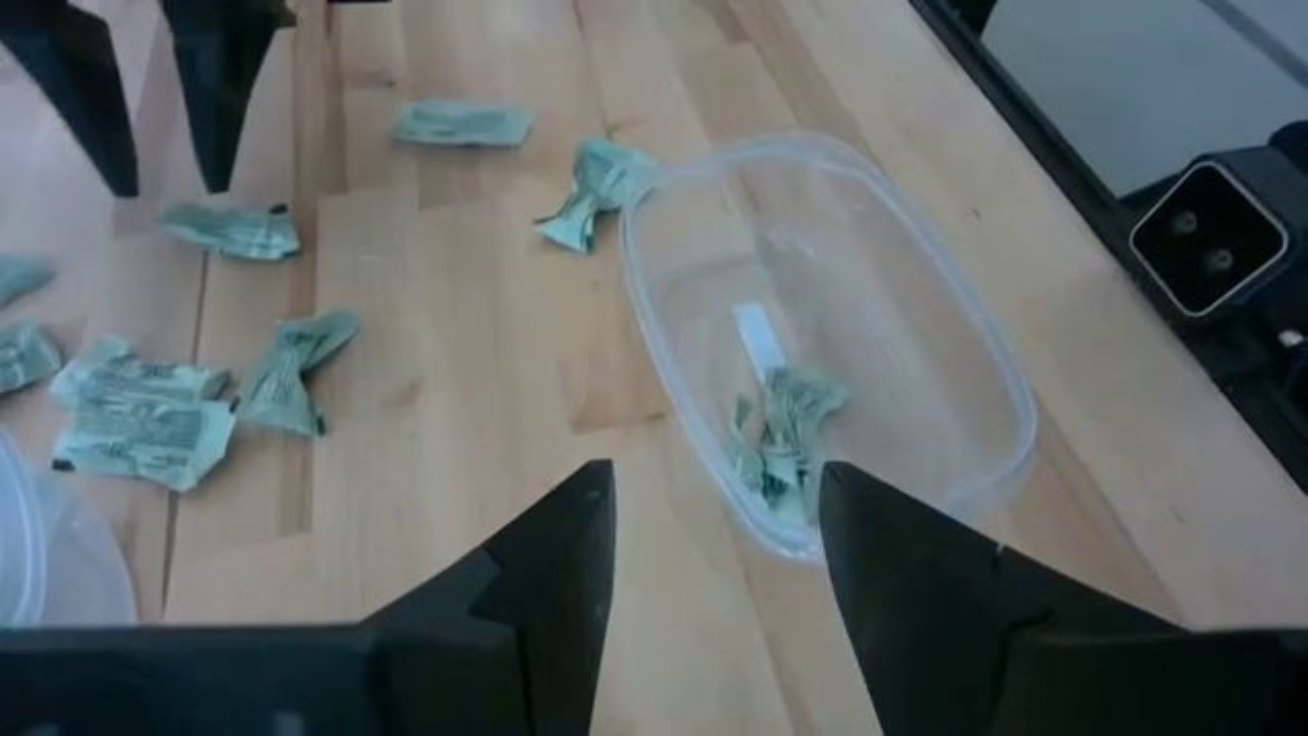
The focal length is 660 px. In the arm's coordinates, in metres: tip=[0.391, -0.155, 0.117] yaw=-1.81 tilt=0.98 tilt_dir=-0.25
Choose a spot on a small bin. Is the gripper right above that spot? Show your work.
Small bin: pixel (791, 268)
Going straight down, the gripper lands at: (689, 649)
Error right in the image ≈ 0.044 m
Error up in the image ≈ 0.144 m
Image right, in the arm's axes = (cos(yaw), sin(yaw)) = (cos(-1.81), sin(-1.81)) = (-0.237, -0.972)
Image up, in the arm's axes = (-sin(yaw), cos(yaw)) = (0.972, -0.237)
Move = error right × image right + error up × image up = 0.044 × (-0.237, -0.972) + 0.144 × (0.972, -0.237) = (0.130, -0.077) m
New position = tip + move = (0.391, -0.155) + (0.130, -0.077) = (0.521, -0.232) m
Length of the move = √(0.130² + (-0.077)²) = 0.151 m
Lined up (within 0.02 m)? 0.151 ≥ 0.02, so no
